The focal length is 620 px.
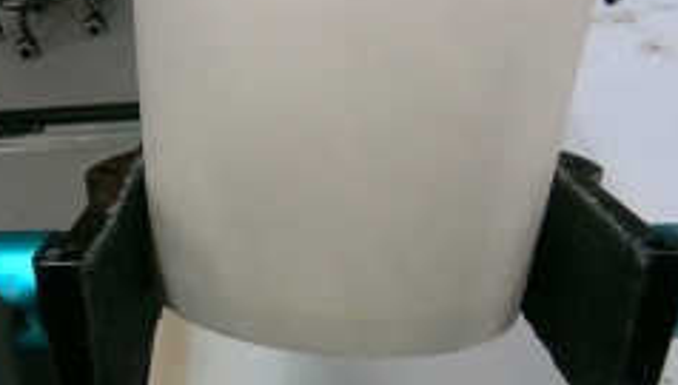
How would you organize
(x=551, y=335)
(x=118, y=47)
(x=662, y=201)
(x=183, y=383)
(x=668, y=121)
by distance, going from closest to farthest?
(x=551, y=335) < (x=183, y=383) < (x=662, y=201) < (x=668, y=121) < (x=118, y=47)

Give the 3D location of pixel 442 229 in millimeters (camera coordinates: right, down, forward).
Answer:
(13, 5, 79)

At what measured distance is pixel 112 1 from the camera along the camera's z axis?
7.336ft

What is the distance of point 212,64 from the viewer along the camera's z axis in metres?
0.074

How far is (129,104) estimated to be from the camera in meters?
1.603

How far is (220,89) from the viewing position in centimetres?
7.5

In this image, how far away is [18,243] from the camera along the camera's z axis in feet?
0.252

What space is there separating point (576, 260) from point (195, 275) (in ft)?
0.176

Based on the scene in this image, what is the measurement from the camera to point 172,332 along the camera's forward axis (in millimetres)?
219

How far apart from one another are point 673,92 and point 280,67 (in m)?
0.306

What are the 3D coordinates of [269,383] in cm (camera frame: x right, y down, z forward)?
(-2.3, 6.4, 20.2)

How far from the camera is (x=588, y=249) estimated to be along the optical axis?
8.7cm

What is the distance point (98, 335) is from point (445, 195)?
4.6 cm

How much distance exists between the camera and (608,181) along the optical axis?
10.77 inches

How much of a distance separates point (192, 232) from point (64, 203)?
137.5 cm

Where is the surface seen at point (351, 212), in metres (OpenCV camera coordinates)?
(0.001, 0.003, 0.077)

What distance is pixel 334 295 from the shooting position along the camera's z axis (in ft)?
0.263

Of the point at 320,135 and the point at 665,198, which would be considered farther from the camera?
the point at 665,198

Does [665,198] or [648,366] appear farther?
[665,198]

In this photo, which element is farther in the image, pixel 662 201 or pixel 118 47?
pixel 118 47

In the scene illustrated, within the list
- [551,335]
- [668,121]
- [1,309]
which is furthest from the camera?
[668,121]
